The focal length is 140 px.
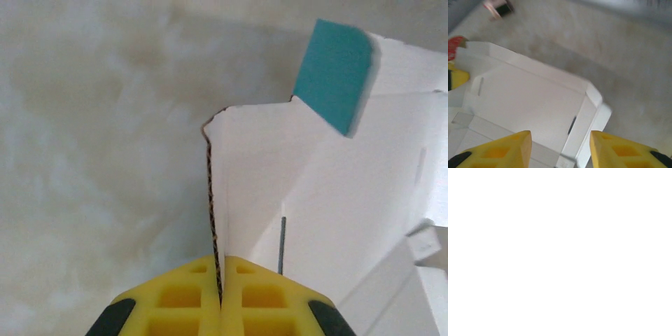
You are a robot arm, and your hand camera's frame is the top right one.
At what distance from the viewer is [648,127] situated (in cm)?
26.5

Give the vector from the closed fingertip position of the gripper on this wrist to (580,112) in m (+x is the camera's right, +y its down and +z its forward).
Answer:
(0.035, 0.013, 0.154)

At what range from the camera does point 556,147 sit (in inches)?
10.69

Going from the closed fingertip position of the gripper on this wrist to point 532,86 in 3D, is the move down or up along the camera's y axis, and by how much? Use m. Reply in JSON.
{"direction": "up", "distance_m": 0.034}

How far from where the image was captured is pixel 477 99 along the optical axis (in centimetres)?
27.8

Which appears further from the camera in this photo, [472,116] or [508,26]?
[508,26]

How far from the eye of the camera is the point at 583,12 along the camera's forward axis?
1.361 feet

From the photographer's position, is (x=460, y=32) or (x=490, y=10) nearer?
(x=490, y=10)

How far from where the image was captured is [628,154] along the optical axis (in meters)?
0.072

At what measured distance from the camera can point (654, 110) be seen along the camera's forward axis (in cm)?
27.4

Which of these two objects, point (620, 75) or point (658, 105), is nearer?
point (658, 105)

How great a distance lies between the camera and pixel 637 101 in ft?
0.943

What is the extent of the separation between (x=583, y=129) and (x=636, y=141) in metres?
0.107

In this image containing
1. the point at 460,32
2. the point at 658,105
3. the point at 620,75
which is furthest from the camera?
the point at 460,32

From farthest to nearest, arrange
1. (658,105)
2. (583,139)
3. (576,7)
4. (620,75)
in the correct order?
(576,7) → (620,75) → (658,105) → (583,139)

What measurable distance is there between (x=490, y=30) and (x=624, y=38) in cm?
42.9

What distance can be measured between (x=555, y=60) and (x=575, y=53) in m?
0.056

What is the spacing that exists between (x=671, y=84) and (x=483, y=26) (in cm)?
58.3

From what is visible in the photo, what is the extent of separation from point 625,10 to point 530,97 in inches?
14.04

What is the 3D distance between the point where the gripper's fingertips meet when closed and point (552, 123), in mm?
171

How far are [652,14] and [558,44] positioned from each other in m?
0.254

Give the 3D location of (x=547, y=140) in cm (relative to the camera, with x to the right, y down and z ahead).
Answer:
(-2.5, 10.8, 27.1)

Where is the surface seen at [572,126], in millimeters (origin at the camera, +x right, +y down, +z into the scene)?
(22, 76, 255)

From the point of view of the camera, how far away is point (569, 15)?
1.380ft

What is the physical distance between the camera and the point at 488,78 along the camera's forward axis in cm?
26.6

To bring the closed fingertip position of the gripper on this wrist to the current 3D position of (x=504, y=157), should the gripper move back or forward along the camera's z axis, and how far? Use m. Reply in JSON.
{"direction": "back", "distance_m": 0.033}

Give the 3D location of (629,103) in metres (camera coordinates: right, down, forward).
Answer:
(0.147, 0.038, 0.289)
